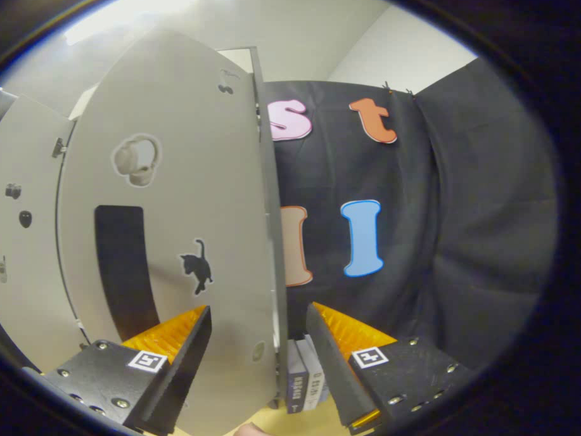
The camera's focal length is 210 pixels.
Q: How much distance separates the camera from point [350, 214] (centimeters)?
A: 72.3 cm
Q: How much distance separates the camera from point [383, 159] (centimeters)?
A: 74.5 cm
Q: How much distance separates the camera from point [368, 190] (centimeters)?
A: 73.3 cm
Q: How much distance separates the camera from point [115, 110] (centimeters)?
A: 9.7 cm
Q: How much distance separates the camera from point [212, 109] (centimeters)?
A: 22.0 cm
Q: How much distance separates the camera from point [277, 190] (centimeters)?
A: 30.0 cm
